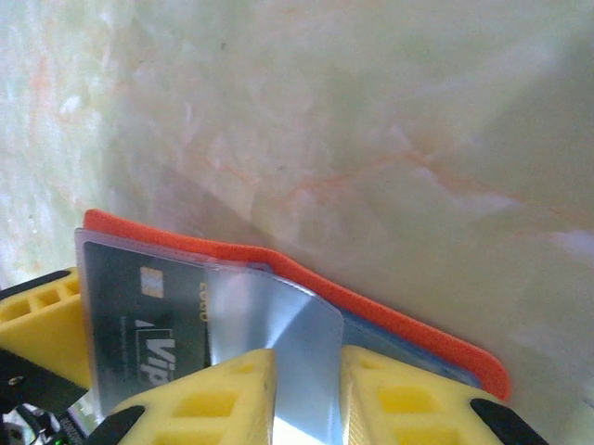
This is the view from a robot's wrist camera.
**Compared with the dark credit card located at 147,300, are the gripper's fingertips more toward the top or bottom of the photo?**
bottom

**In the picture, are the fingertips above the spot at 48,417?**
yes

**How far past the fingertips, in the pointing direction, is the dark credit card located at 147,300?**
2.7 centimeters

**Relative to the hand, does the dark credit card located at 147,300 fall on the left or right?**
left

